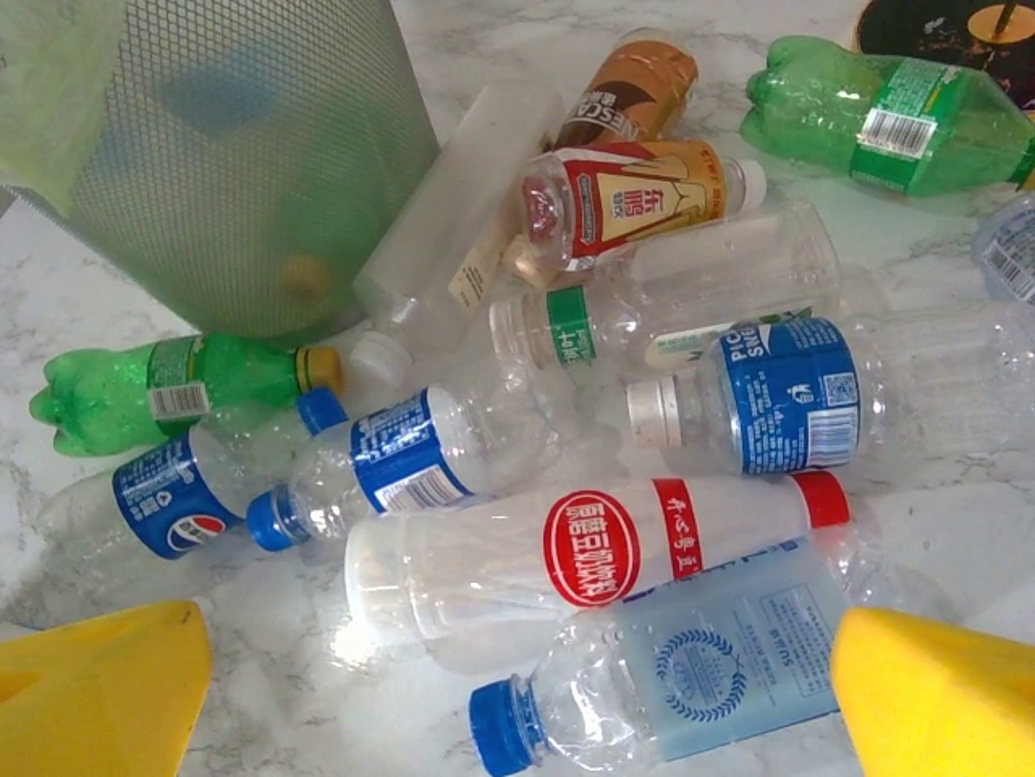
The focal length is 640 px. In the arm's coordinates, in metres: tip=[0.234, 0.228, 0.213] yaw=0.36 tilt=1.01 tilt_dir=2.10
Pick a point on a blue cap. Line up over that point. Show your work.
Blue cap: pixel (497, 729)
Spot straight below the gripper: (631, 722)
Gap right in the image ≈ -0.050 m
Gap up in the image ≈ -0.002 m
Image right, in the arm's axes = (cos(yaw), sin(yaw)) = (cos(0.36), sin(0.36)) = (0.936, 0.352)
Image up, in the arm's axes = (-sin(yaw), cos(yaw)) = (-0.352, 0.936)
Move = gap right · image right + gap up · image up = -0.050 · (0.936, 0.352) + (-0.002) · (-0.352, 0.936) = (-0.046, -0.019) m
Target = tip + move = (0.234, 0.228) + (-0.046, -0.019) = (0.188, 0.209) m
Length of the move = √((-0.046)² + (-0.019)²) = 0.050 m
Lined up before the move (within 0.02 m)? 0.050 ≥ 0.02, so no
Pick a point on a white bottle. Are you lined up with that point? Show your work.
White bottle: pixel (422, 287)
Spot straight below the gripper: (631, 722)
Gap right in the image ≈ -0.092 m
Gap up in the image ≈ 0.207 m
Image right, in the arm's axes = (cos(yaw), sin(yaw)) = (cos(0.36), sin(0.36)) = (0.936, 0.352)
Image up, in the arm's axes = (-sin(yaw), cos(yaw)) = (-0.352, 0.936)
Move = gap right · image right + gap up · image up = -0.092 · (0.936, 0.352) + 0.207 · (-0.352, 0.936) = (-0.159, 0.161) m
Target = tip + move = (0.234, 0.228) + (-0.159, 0.161) = (0.075, 0.389) m
Length of the move = √((-0.159)² + 0.161²) = 0.226 m
Lined up (within 0.02 m)? 0.226 ≥ 0.02, so no
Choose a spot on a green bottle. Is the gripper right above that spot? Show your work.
Green bottle: pixel (917, 128)
Spot straight below the gripper: (631, 722)
Gap right in the image ≈ 0.161 m
Gap up in the image ≈ 0.255 m
Image right, in the arm's axes = (cos(yaw), sin(yaw)) = (cos(0.36), sin(0.36)) = (0.936, 0.352)
Image up, in the arm's axes = (-sin(yaw), cos(yaw)) = (-0.352, 0.936)
Move = gap right · image right + gap up · image up = 0.161 · (0.936, 0.352) + 0.255 · (-0.352, 0.936) = (0.061, 0.295) m
Target = tip + move = (0.234, 0.228) + (0.061, 0.295) = (0.295, 0.523) m
Length of the move = √(0.061² + 0.295²) = 0.301 m
Lined up (within 0.02 m)? 0.301 ≥ 0.02, so no
